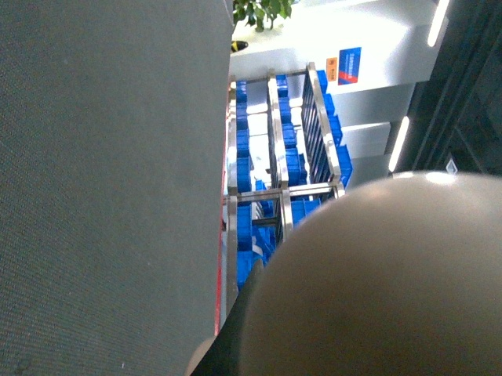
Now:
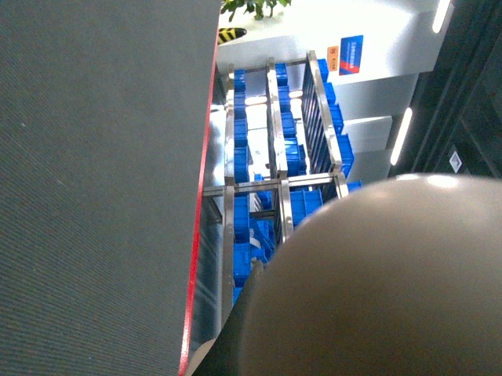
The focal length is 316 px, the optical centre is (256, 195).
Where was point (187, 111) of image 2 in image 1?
[208, 160]
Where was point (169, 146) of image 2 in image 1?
[198, 197]
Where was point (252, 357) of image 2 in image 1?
on the gripper
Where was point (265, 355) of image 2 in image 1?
on the gripper
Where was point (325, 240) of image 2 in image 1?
on the gripper
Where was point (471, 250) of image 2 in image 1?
on the gripper
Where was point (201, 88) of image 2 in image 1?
[217, 133]
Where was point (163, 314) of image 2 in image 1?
[198, 331]
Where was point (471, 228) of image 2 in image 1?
on the gripper
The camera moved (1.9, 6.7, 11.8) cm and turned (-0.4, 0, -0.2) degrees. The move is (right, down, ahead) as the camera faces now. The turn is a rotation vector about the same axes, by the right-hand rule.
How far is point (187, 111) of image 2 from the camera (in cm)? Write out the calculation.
In image 1: (208, 160)
Lens distortion: small
Corrected for the turn = (208, 160) rotated by (0.4, 0, 0.2) degrees = (208, 158)
Disparity in y = 158 - 111 = 47 px
Pixels from centre = 158 - 195 = -37 px
Depth = (focal length * move down - pixels from centre * move ahead) / disparity = (316 * 6.7 - (-37) * 11.8) / 47 = (2117.2 - (-436.6)) / 47 = 2553.8 / 47 = 54.3 cm
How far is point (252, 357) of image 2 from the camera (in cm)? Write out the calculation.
In image 1: it moves with the camera, so can't triangulate
Estimated depth ≈ 7.8 cm
